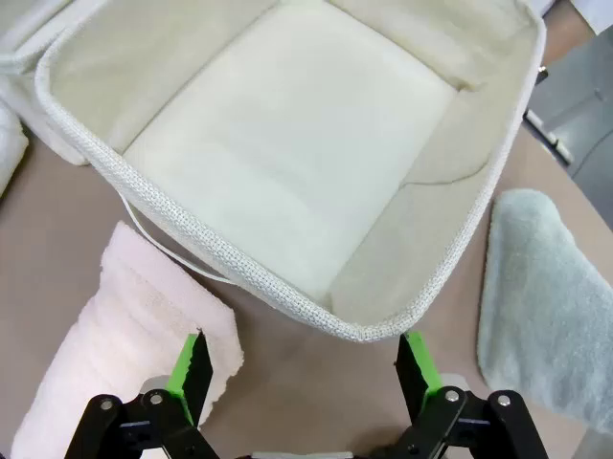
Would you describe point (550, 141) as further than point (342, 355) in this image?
Yes

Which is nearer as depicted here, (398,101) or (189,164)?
(189,164)

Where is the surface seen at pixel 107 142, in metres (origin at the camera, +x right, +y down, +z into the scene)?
(-0.147, -0.070, 0.220)

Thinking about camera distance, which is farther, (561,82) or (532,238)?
(561,82)

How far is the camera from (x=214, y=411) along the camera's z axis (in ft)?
0.744

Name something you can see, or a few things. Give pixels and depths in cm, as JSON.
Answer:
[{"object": "sage-green folded towel", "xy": [546, 287], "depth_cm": 21.0}]

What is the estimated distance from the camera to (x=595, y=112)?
1.166 metres

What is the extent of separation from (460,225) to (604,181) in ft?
6.240

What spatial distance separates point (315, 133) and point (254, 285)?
0.186 m

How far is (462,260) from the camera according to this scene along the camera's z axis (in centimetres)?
27.9

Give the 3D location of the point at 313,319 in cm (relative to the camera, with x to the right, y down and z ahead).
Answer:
(0.2, 2.9, 12.0)

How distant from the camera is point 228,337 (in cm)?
18.2

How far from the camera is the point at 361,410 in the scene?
0.801 ft

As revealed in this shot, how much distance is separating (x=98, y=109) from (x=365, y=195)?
0.677 ft

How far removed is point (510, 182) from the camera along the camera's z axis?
30.3 centimetres

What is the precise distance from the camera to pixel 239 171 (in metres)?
0.259

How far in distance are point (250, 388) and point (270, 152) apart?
0.590ft

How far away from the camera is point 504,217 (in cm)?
27.3
